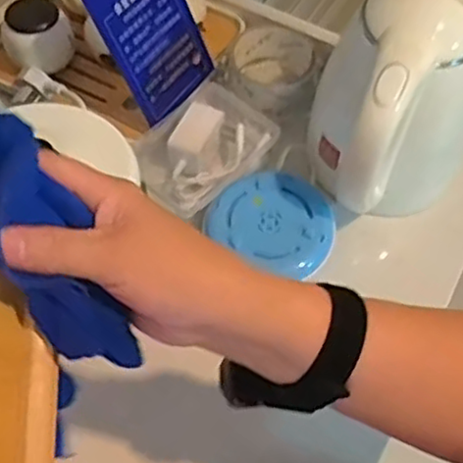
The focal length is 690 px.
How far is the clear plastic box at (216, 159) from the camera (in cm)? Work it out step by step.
Edges: (151, 196), (254, 108)
True size ≈ 12.7 cm
Size in pixels = √((254 - 151)² + (196 - 108)²) = 135 px
Depth = focal length × true size / size in pixels = 690 × 12.7 / 135 = 64.9 cm
